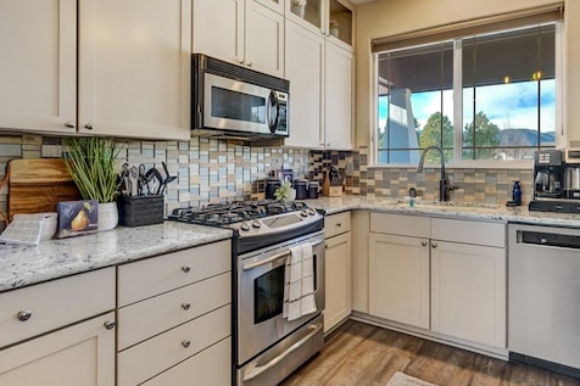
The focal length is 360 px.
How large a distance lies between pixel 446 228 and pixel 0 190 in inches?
92.8

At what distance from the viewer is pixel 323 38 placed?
9.28 feet

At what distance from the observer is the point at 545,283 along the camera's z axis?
2.02 m

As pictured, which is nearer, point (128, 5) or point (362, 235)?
point (128, 5)

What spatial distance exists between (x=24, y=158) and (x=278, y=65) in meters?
1.50

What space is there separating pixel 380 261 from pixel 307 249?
31.9 inches

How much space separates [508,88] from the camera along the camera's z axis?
261 cm

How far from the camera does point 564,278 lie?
1959mm

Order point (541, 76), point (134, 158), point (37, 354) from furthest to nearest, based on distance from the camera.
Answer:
1. point (541, 76)
2. point (134, 158)
3. point (37, 354)

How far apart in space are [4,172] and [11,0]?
0.69 m

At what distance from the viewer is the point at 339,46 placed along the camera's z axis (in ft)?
9.94

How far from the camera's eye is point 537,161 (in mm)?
2253

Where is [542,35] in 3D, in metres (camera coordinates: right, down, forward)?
(1.87, -1.16, 2.44)

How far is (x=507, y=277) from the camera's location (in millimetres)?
2149

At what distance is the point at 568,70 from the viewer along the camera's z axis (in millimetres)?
2297

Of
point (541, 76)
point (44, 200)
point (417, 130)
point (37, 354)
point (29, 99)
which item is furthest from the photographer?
point (417, 130)

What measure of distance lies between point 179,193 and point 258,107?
704 mm

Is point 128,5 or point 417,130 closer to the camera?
point 128,5

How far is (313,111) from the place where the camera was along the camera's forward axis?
278 cm

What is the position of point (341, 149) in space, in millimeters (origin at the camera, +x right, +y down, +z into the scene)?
(468, -396, 3162)

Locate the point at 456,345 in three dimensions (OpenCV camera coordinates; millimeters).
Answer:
(1120, 1015, 2411)

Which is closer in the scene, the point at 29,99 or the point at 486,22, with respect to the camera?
the point at 29,99

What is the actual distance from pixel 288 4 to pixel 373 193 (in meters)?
1.75
